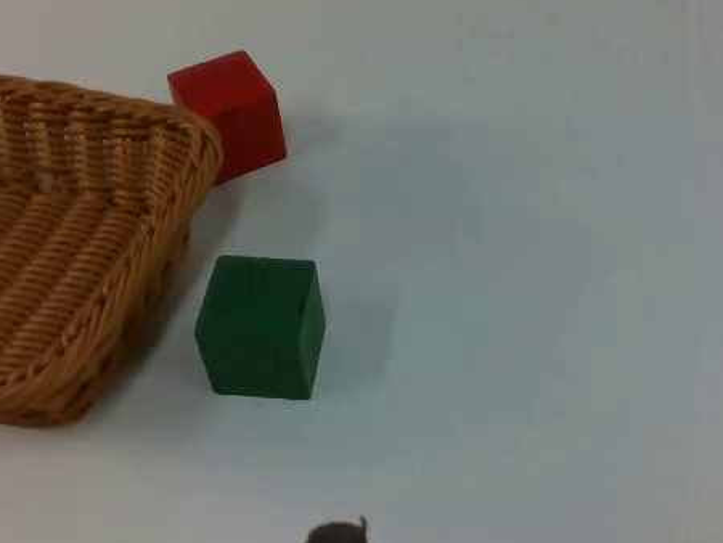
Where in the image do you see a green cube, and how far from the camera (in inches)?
<262, 326>, 17.6 inches
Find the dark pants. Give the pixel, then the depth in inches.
Dark pants not visible.
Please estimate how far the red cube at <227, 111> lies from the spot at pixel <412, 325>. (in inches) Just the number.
6.4
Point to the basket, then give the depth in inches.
<138, 153>, 21.4 inches
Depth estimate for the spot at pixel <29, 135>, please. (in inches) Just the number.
22.2
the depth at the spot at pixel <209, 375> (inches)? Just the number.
18.5
